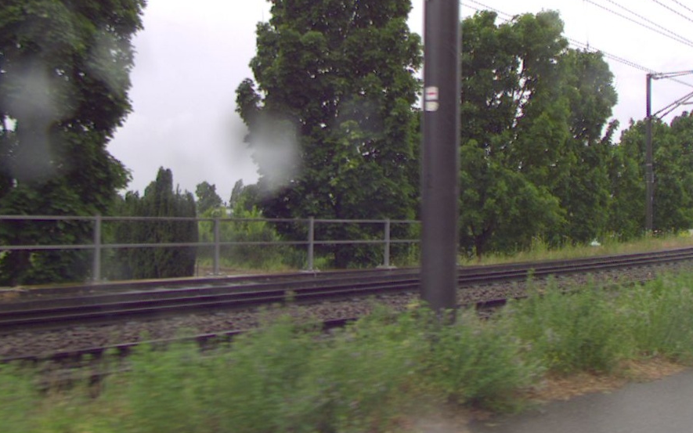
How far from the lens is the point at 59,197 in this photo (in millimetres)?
13589

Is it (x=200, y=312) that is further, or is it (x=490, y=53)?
(x=490, y=53)

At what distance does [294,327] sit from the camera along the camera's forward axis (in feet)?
29.7

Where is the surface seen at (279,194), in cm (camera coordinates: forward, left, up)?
(2102, 182, 58)

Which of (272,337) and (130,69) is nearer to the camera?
(272,337)

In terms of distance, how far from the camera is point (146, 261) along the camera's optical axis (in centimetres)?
2799

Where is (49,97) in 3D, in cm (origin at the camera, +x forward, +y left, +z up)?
(1278, 500, 193)

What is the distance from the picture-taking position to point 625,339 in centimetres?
723

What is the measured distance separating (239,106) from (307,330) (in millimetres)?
13094

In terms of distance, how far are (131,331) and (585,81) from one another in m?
32.3

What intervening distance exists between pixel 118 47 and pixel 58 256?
4.52 m

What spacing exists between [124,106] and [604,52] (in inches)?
1132

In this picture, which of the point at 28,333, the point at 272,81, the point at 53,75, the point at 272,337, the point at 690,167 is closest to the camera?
the point at 28,333

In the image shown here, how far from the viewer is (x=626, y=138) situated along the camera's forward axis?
46.0 metres

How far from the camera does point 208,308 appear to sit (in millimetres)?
10103

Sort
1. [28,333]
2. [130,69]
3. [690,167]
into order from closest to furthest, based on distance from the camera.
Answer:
[28,333] < [130,69] < [690,167]

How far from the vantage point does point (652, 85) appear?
113 ft

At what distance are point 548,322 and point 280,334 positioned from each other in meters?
3.42

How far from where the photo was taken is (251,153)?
2160 centimetres

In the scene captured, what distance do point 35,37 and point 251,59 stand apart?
10.4 meters

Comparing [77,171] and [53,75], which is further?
[77,171]

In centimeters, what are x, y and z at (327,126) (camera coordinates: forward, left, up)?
(2399, 61, 268)

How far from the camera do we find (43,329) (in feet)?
27.8
